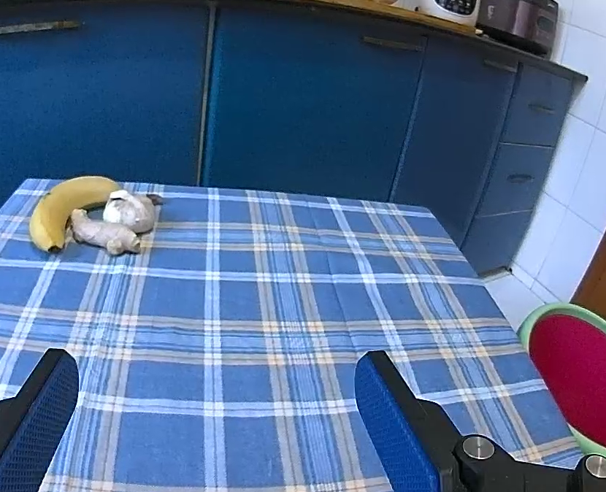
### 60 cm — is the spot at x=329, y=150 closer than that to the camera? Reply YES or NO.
NO.

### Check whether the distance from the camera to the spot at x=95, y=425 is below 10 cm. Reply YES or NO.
NO.

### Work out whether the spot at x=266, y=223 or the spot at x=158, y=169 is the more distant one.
spot at x=158, y=169

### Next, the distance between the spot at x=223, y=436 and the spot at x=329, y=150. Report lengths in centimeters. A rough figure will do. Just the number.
70

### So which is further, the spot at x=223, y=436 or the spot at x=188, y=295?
spot at x=188, y=295

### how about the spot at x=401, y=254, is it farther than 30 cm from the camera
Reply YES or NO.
YES.

